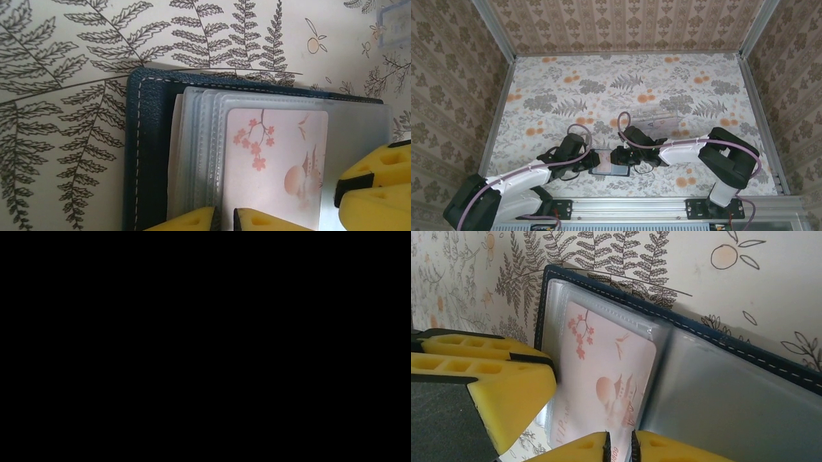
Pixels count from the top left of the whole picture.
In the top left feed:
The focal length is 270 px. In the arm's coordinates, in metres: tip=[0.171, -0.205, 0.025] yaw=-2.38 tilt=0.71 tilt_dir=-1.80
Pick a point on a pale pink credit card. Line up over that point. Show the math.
Pale pink credit card: at (277, 155)
Spot straight below the gripper: (223, 217)
Error right in the picture ≈ 0.026 m
Error up in the picture ≈ 0.018 m
Picture right, in the arm's axes = (cos(yaw), sin(yaw)) = (cos(-2.38), sin(-2.38)) = (-0.724, -0.690)
Picture up, in the arm's axes = (-sin(yaw), cos(yaw)) = (0.690, -0.724)
Move = error right × picture right + error up × picture up = 0.026 × (-0.724, -0.690) + 0.018 × (0.690, -0.724) = (-0.006, -0.031) m
Target = tip + move = (0.171, -0.205) + (-0.006, -0.031) = (0.165, -0.236) m
Length of the move = √((-0.006)² + (-0.031)²) = 0.032 m
Lined up to begin with (within 0.02 m)? 0.032 ≥ 0.02, so no
